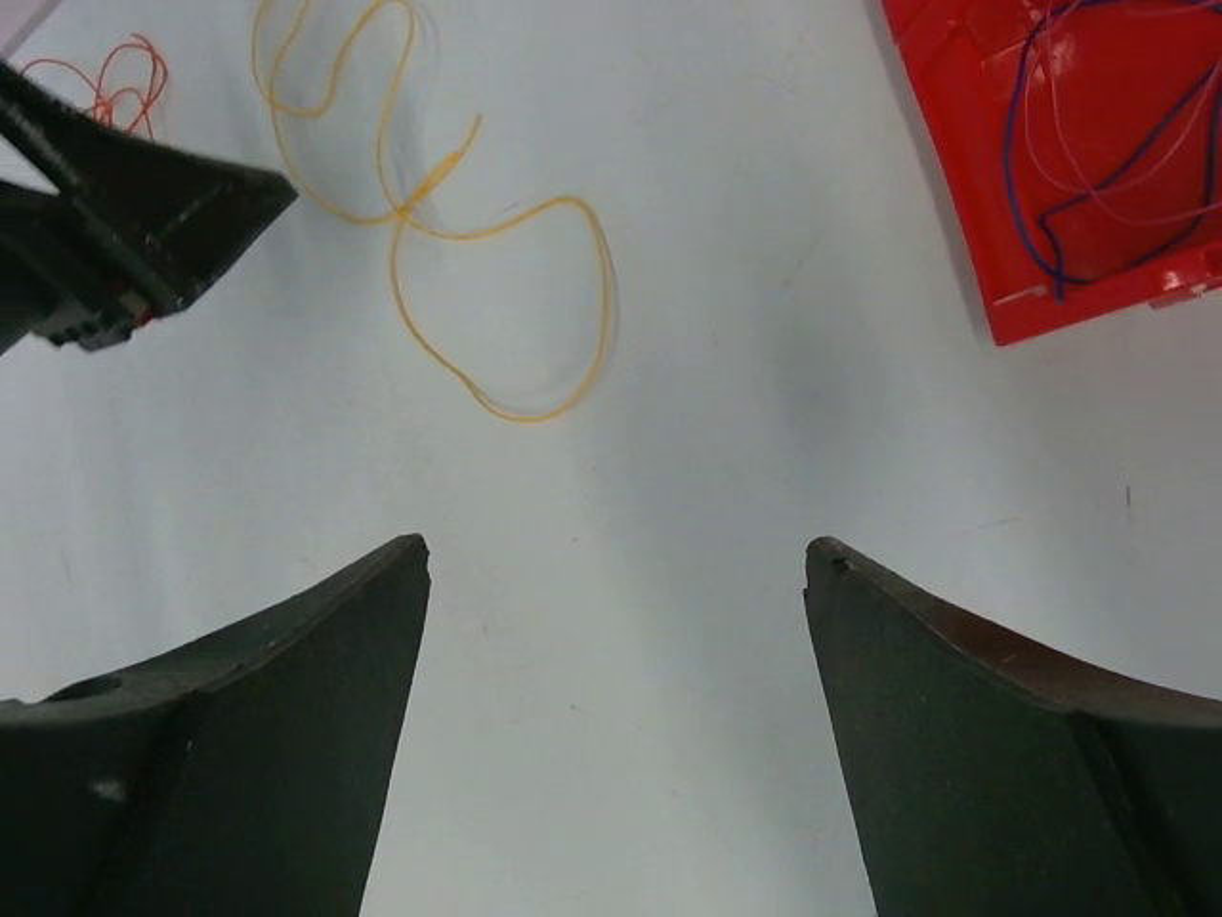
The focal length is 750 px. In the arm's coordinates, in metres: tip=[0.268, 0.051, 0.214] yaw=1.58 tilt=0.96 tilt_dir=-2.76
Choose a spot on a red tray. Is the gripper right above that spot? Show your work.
Red tray: pixel (1127, 65)
Going straight down, the gripper lands at: (826, 491)
Gap right in the image ≈ 0.109 m
Gap up in the image ≈ 0.156 m
Image right, in the arm's axes = (cos(yaw), sin(yaw)) = (cos(1.58), sin(1.58)) = (-0.009, 1.000)
Image up, in the arm's axes = (-sin(yaw), cos(yaw)) = (-1.000, -0.009)
Move = gap right × image right + gap up × image up = 0.109 × (-0.009, 1.000) + 0.156 × (-1.000, -0.009) = (-0.157, 0.108) m
Goal = tip + move = (0.268, 0.051) + (-0.157, 0.108) = (0.111, 0.159) m
Distance to move = √((-0.157)² + 0.108²) = 0.191 m
Lined up (within 0.02 m)? 0.191 ≥ 0.02, so no
